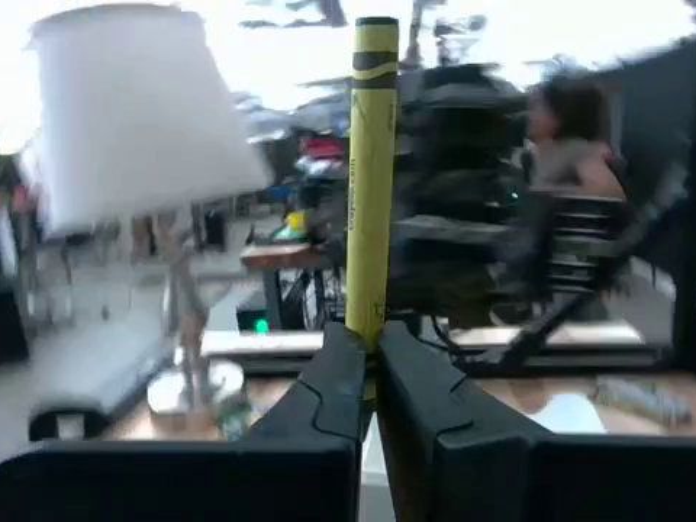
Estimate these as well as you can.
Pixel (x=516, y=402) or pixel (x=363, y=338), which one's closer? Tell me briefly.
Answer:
Pretty sure it's pixel (x=363, y=338).
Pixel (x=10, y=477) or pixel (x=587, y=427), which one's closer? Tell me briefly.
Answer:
Pretty sure it's pixel (x=10, y=477).
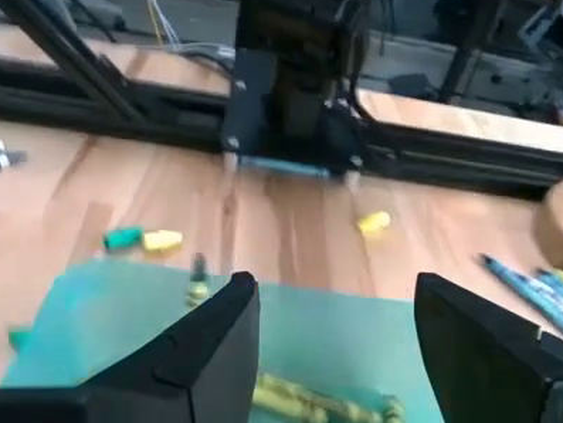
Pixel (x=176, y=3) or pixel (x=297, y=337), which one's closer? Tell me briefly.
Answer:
Pretty sure it's pixel (x=297, y=337).
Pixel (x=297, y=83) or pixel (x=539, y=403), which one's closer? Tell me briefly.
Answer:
Pretty sure it's pixel (x=539, y=403).
